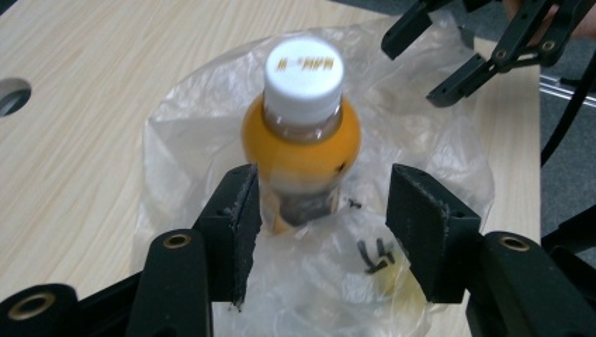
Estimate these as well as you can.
How wide is the white cap, so I know how far to open the claw in centimetres?
=> 2.8
